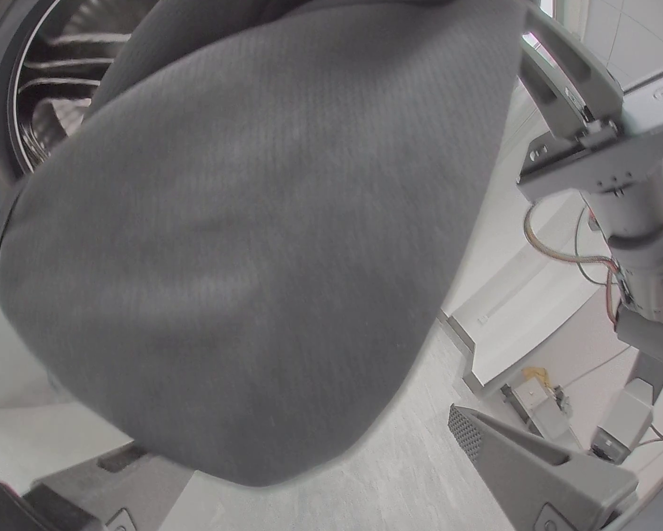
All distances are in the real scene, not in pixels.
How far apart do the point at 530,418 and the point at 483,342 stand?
0.92 meters

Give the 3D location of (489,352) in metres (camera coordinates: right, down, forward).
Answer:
(1.242, 0.661, 1.644)

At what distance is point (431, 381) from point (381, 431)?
64.3 centimetres

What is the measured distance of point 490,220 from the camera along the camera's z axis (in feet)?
6.48

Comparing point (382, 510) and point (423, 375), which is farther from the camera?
point (423, 375)

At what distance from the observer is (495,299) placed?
6.987 feet

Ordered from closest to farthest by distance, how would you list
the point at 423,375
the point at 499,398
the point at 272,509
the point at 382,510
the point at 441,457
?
1. the point at 272,509
2. the point at 382,510
3. the point at 441,457
4. the point at 423,375
5. the point at 499,398

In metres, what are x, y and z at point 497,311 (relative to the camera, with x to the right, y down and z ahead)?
(1.656, 0.429, 2.128)

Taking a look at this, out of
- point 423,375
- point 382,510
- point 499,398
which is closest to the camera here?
point 382,510

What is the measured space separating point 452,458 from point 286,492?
791 millimetres

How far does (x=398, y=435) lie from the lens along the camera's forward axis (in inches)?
28.66

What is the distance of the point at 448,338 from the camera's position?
2.01 m

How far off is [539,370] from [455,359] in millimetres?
857

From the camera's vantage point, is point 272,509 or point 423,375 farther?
point 423,375

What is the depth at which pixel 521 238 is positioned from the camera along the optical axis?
1.86 metres

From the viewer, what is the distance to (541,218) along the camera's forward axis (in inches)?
61.97

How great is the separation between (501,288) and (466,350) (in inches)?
27.26

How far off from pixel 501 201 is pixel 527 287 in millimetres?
809

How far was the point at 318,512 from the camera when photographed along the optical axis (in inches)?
14.65

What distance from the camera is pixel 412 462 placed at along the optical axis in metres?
0.65

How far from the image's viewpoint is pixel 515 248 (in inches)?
74.89

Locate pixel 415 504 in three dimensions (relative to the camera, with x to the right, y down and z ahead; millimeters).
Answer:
(258, 711, 509)
